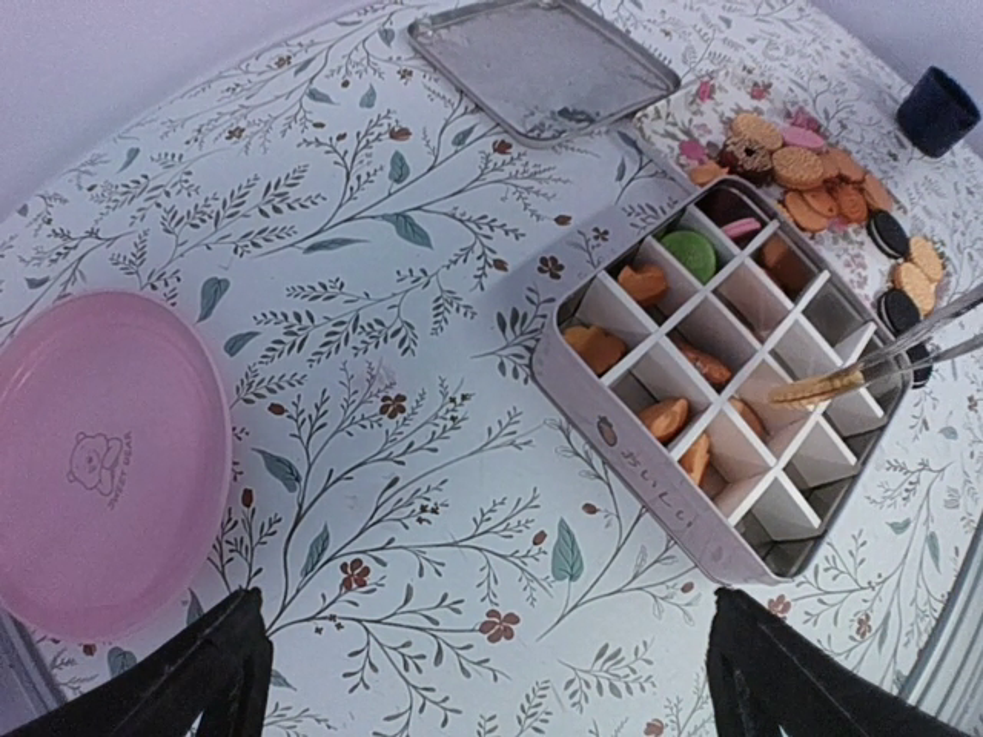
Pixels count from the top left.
Question: If this photo were flipped left to right, which half would the golden cookie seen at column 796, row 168 appear in, right or left?
Answer: left

Question: Seen from the camera, to align the gripper with the golden cookie, should I move the gripper right or left?
Answer: right

